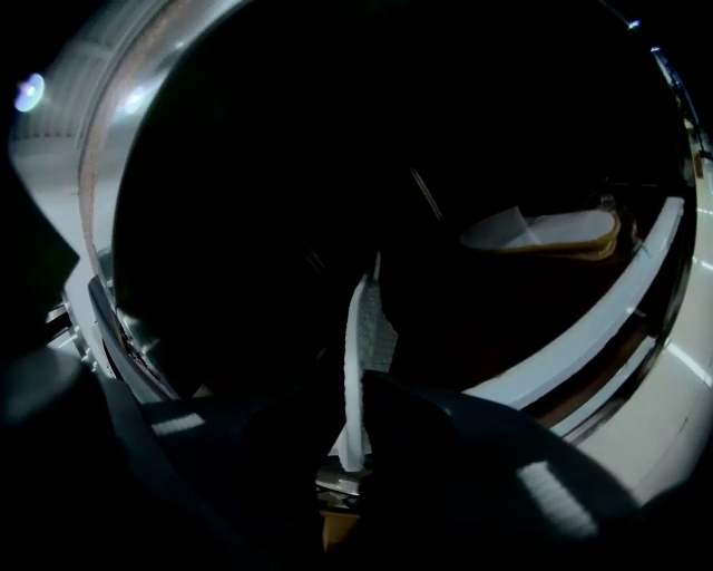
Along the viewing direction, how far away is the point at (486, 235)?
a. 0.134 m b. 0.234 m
b
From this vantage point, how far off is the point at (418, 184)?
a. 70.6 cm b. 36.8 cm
b
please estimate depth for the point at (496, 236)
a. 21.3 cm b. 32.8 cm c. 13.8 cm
a
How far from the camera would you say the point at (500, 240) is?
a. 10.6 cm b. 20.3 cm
b
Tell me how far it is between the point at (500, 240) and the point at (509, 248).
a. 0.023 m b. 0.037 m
a
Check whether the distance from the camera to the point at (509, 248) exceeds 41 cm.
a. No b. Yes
a
